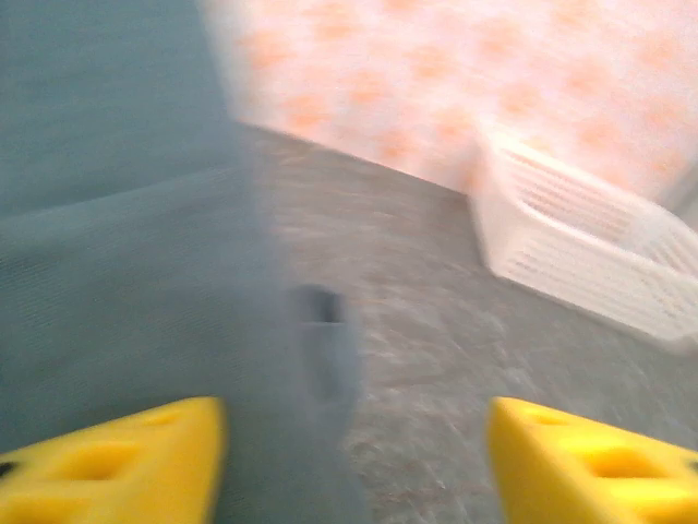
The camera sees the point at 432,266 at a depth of 48.2 cm.
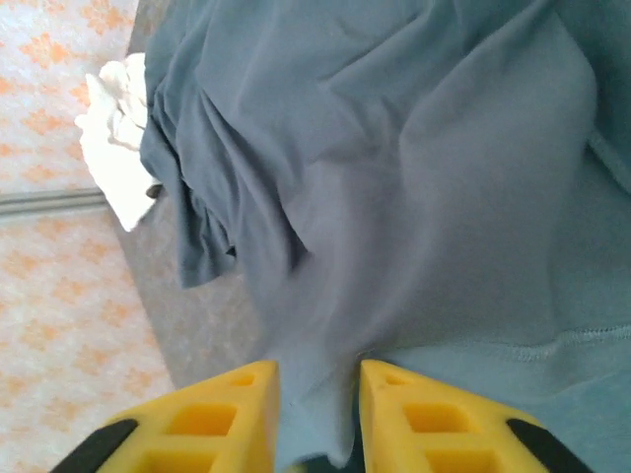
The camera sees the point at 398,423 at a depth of 6.4 cm.
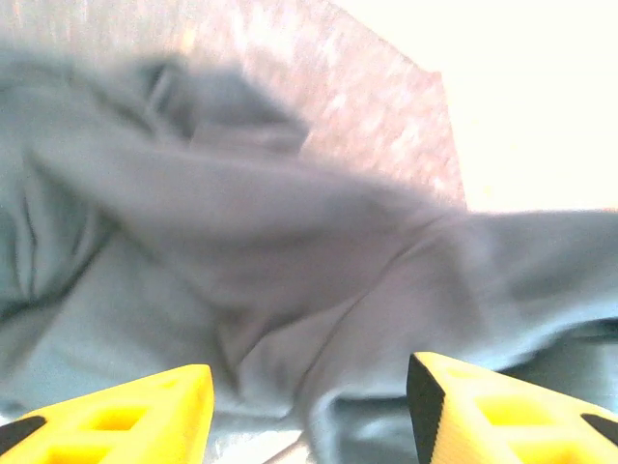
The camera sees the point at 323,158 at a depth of 44.4 cm.
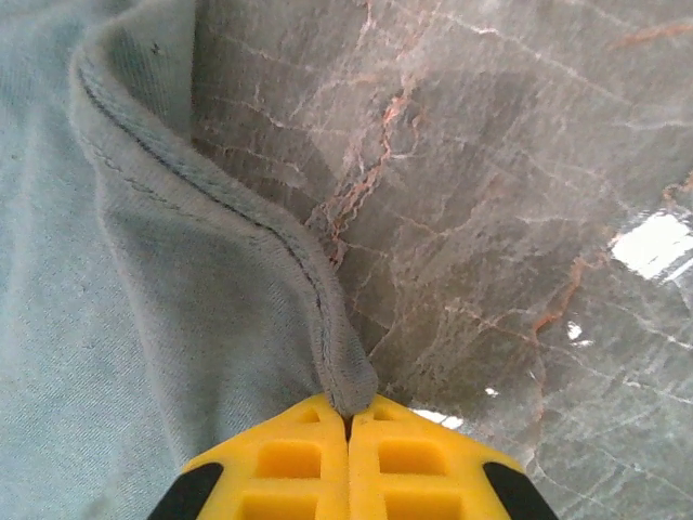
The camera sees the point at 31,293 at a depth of 11.1 cm.
